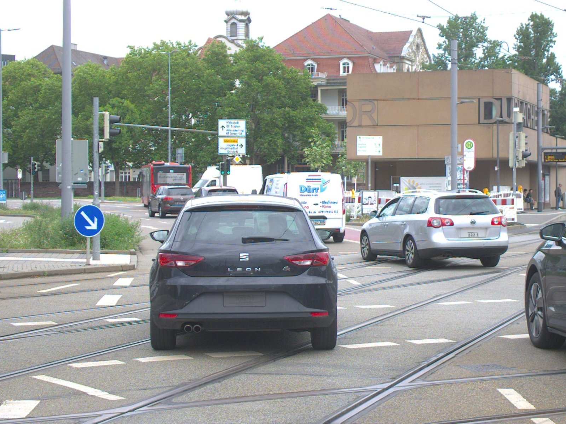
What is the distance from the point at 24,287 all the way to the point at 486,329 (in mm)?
8017

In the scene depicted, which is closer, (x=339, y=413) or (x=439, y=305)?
(x=339, y=413)

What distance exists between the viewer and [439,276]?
20152 millimetres

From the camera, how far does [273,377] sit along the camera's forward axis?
9855mm

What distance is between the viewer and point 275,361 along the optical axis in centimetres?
1066

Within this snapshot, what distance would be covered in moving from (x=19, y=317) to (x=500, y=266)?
1121cm

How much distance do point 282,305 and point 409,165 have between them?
59.4m

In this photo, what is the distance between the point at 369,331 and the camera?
1285cm

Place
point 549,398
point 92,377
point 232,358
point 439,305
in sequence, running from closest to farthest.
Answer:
point 549,398, point 92,377, point 232,358, point 439,305

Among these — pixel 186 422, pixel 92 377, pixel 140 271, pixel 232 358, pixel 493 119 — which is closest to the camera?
pixel 186 422

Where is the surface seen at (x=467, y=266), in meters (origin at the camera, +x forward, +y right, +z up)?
(23.00, 3.52, -1.03)

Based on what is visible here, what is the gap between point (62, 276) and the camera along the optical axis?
2040 centimetres

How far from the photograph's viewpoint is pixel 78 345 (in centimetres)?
1167

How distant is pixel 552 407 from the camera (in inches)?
333

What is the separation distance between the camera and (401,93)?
65375mm

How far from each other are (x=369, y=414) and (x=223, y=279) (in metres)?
2.45

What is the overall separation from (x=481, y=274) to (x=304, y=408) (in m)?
13.4

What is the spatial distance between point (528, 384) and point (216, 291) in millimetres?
2684

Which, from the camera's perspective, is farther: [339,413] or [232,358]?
[232,358]

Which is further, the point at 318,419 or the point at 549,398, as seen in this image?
the point at 549,398

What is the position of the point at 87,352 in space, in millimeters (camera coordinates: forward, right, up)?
(11091, -1780, -1278)

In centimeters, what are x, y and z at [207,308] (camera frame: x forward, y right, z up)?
(1025, -63, -81)

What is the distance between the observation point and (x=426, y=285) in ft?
60.9
